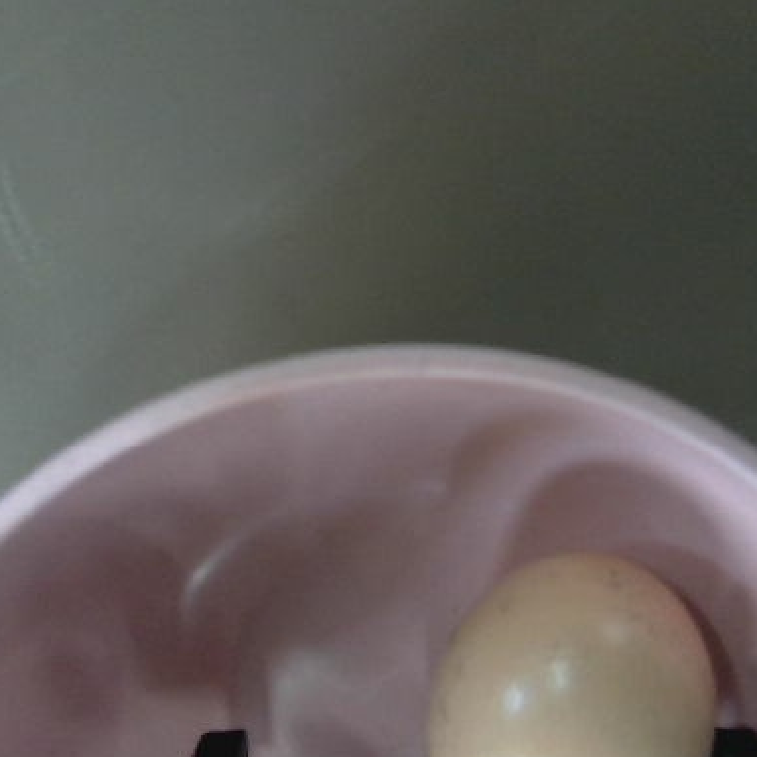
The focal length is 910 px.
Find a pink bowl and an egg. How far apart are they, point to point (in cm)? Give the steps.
Pink bowl: pixel (261, 554), depth ≈ 14.8 cm
Egg: pixel (570, 710), depth ≈ 12.0 cm
Gap across the image ≈ 4.8 cm
Depth gap = 14.8 − 12.0 = 2.8 cm
Total distance = √(gap across the image² + depth gap²) = √(4.8² + 2.8²) = 5.6 cm
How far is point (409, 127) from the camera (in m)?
0.144
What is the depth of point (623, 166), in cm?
14.7
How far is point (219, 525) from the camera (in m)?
0.139
